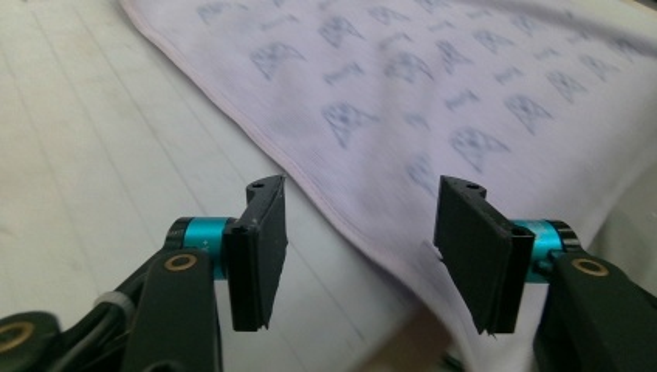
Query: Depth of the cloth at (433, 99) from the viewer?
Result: roughly 7.6 inches
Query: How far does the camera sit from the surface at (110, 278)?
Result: roughly 4.3 inches
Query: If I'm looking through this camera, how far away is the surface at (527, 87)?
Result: roughly 8.7 inches
